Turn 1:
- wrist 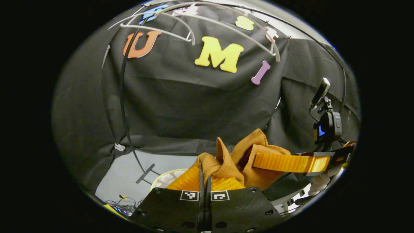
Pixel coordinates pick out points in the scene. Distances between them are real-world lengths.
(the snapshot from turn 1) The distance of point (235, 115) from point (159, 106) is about 0.671m.
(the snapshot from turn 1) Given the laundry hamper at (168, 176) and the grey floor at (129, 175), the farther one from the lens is the grey floor.
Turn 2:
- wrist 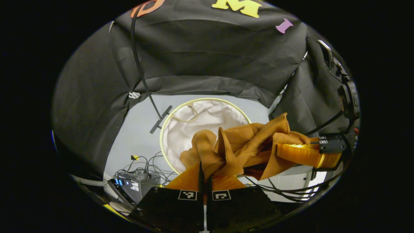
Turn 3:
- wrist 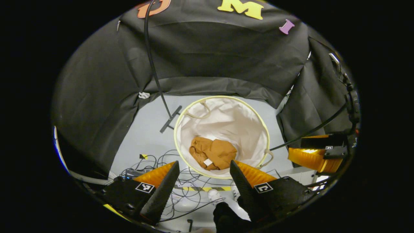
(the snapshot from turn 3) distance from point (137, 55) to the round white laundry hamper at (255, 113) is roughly 0.968m
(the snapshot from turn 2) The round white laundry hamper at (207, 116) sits 0.508m from the camera.
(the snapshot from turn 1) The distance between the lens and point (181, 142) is 0.992m.
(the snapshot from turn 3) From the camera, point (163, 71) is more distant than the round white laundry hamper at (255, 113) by 0.368m.
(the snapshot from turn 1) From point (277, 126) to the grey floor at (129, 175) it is 1.570m.
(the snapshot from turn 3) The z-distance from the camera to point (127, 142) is 0.739m.
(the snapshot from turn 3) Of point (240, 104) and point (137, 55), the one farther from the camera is point (137, 55).
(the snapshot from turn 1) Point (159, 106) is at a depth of 0.749m.
